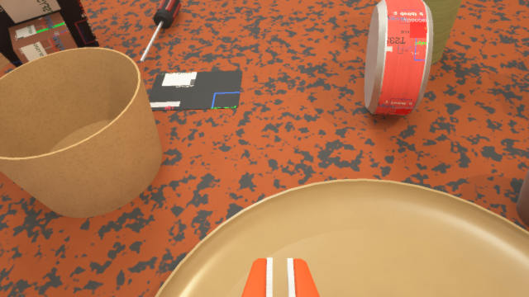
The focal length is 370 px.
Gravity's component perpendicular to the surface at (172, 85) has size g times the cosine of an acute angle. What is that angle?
Approximately 0°
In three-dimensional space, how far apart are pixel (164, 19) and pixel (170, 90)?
Approximately 4.4 inches
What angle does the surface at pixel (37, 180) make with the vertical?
Approximately 4°
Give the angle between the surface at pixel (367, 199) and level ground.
Approximately 29°
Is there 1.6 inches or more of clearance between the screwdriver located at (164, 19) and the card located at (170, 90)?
No
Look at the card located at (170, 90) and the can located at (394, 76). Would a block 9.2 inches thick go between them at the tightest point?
No
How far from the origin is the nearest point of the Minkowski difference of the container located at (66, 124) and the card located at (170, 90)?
Approximately 0.7 inches
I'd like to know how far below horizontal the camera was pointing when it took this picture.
Approximately 48°
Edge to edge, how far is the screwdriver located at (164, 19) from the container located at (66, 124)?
Approximately 2.9 inches
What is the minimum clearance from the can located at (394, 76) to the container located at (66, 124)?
Approximately 6.2 inches
